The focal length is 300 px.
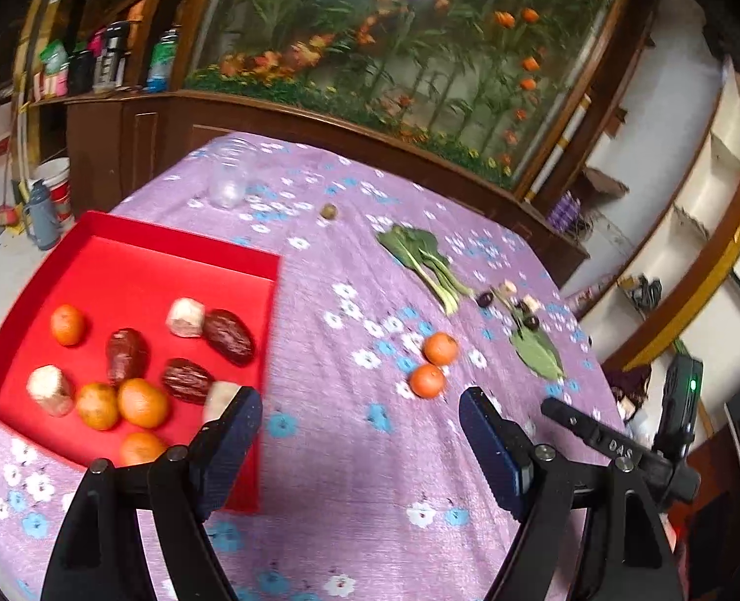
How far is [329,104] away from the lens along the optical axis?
1149 millimetres

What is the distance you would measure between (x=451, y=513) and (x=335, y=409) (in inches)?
5.36

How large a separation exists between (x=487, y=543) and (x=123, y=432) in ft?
0.992

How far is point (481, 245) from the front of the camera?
641 mm

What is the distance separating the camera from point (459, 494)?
0.216m

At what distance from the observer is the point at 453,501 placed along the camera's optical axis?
209mm

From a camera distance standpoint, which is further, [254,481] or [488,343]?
[488,343]

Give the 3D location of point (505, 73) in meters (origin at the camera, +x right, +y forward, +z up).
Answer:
(0.664, 1.049, 1.107)

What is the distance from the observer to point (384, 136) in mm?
1215

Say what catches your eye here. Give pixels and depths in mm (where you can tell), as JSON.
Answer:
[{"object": "red tray", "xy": [132, 245], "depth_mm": 247}, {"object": "planted glass tank", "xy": [363, 75]}]

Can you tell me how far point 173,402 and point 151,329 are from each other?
7.1cm

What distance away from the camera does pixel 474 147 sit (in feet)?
4.393

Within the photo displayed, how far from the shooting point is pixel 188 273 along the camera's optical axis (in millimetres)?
263

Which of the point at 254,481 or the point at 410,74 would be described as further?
the point at 410,74

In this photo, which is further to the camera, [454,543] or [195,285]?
[195,285]

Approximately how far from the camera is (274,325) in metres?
0.277

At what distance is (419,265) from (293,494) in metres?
0.337

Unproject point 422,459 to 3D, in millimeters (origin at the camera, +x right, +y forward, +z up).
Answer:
(46, 232, -136)
